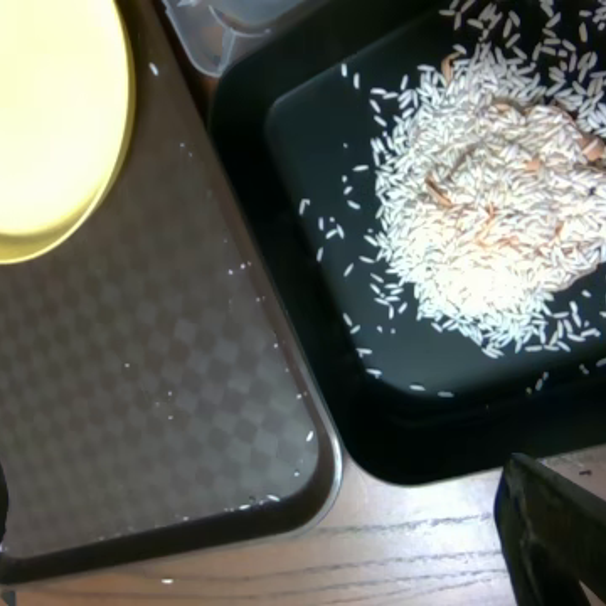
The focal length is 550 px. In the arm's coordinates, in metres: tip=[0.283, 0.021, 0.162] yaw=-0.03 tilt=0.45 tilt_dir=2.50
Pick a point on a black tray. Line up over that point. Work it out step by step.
Black tray: pixel (288, 108)
Spot straight below the gripper: (383, 317)
Error right in the image ≈ -0.048 m
Error up in the image ≈ 0.096 m
Image right, in the arm's axes = (cos(yaw), sin(yaw)) = (cos(-0.03), sin(-0.03)) = (1.000, -0.030)
Image up, in the arm's axes = (-sin(yaw), cos(yaw)) = (0.030, 1.000)
Move = error right × image right + error up × image up = -0.048 × (1.000, -0.030) + 0.096 × (0.030, 1.000) = (-0.045, 0.097) m
Target = tip + move = (0.283, 0.021) + (-0.045, 0.097) = (0.238, 0.118) m
Length of the move = √((-0.045)² + 0.097²) = 0.107 m
Lined up before the move (within 0.02 m)? 0.107 ≥ 0.02, so no
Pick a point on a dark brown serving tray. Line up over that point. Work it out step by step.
Dark brown serving tray: pixel (98, 359)
Spot straight below the gripper: (383, 317)
Error right in the image ≈ -0.161 m
Error up in the image ≈ -0.039 m
Image right, in the arm's axes = (cos(yaw), sin(yaw)) = (cos(-0.03), sin(-0.03)) = (1.000, -0.030)
Image up, in the arm's axes = (-sin(yaw), cos(yaw)) = (0.030, 1.000)
Move = error right × image right + error up × image up = -0.161 × (1.000, -0.030) + (-0.039) × (0.030, 1.000) = (-0.162, -0.034) m
Target = tip + move = (0.283, 0.021) + (-0.162, -0.034) = (0.121, -0.013) m
Length of the move = √((-0.162)² + (-0.034)²) = 0.166 m
Lined up before the move (within 0.02 m)? 0.166 ≥ 0.02, so no
